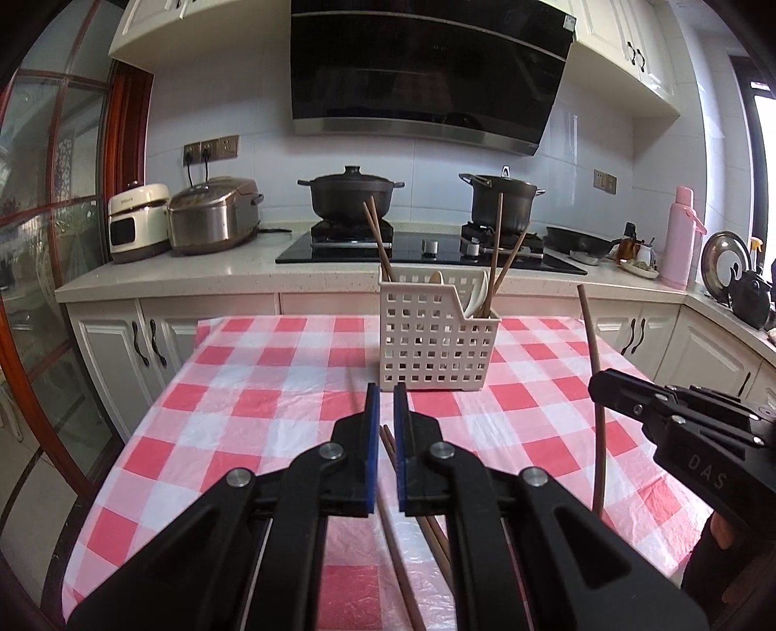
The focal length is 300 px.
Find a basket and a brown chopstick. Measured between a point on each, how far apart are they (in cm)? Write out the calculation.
Basket: at (432, 347), depth ≈ 35.6 cm
Brown chopstick: at (435, 538), depth ≈ 19.6 cm
Gap in the image plane ≈ 14.6 cm
Depth gap = 35.6 - 19.6 = 16.0 cm
Total distance = √(gap in the image plane² + depth gap²) = √(14.6² + 16.0²) = 21.7 cm
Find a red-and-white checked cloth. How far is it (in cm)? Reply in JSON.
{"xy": [262, 390], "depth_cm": 37.0}
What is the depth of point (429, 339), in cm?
35.2
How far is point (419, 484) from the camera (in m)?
0.071
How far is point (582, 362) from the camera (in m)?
0.456
